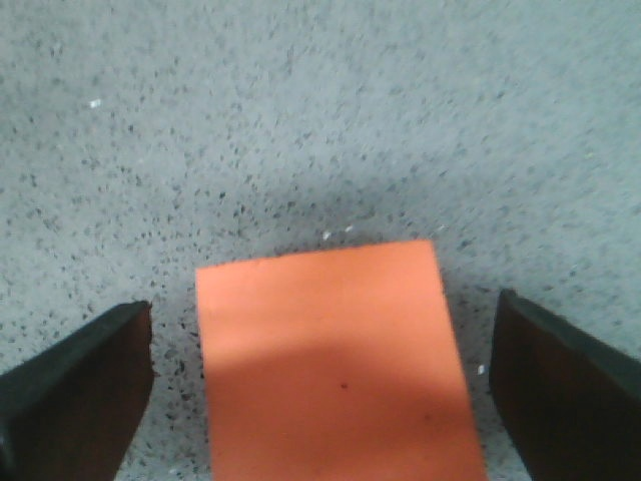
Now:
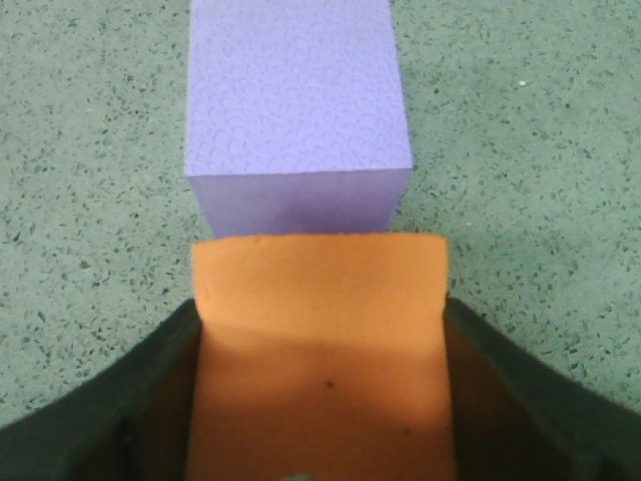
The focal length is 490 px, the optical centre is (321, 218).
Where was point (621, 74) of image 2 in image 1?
[202, 88]
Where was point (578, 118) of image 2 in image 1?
[141, 141]
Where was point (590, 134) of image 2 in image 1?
[150, 158]
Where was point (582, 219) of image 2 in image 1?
[115, 256]
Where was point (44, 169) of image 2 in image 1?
out of view
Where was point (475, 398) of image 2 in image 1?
on the gripper
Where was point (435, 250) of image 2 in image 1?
moved
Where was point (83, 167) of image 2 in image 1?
out of view
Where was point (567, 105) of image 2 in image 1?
[132, 126]
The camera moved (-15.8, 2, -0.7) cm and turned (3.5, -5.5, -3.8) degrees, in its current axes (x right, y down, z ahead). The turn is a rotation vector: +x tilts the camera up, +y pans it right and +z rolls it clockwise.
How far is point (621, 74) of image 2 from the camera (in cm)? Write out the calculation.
Same point in image 1: (202, 88)
Lens distortion: small
Corrected for the turn = (202, 88) rotated by (-3.5, 5.5, 3.8) degrees = (260, 116)
Disparity in x = 260 - 621 = -361 px
Pixels from centre = 260 - 321 = -61 px
Depth = (focal length * move right - pixels from centre * move ahead) / disparity = (490 * (-15.8) - (-61) * (-0.7)) / (-361) = (-7742 - 42.7) / (-361) = -7784.7 / (-361) = 21.6 cm
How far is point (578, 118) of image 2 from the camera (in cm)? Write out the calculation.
Same point in image 1: (141, 141)
Lens distortion: small
Corrected for the turn = (141, 141) rotated by (-3.5, 5.5, 3.8) degrees = (198, 163)
Disparity in x = 198 - 578 = -380 px
Pixels from centre = 198 - 321 = -123 px
Depth = (focal length * move right - pixels from centre * move ahead) / disparity = (490 * (-15.8) - (-123) * (-0.7)) / (-380) = (-7742 - 86.1) / (-380) = -7828.1 / (-380) = 20.6 cm
